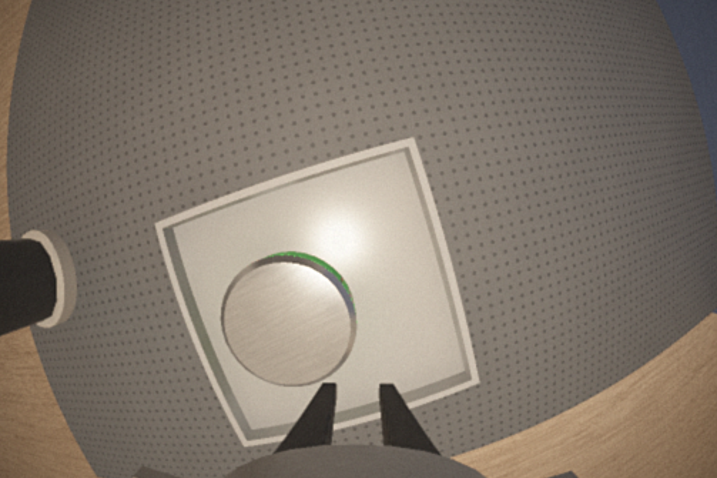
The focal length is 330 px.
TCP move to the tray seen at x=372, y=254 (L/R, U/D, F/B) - 1 centimeter to the right; 5 centimeters up; 10 centimeters forward
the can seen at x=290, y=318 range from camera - 18 centimeters
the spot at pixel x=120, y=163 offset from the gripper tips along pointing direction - 9 centimeters
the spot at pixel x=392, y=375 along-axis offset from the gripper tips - 10 centimeters
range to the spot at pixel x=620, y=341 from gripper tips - 29 centimeters
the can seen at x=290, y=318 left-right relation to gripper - left
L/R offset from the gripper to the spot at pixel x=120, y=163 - 19 centimeters to the left
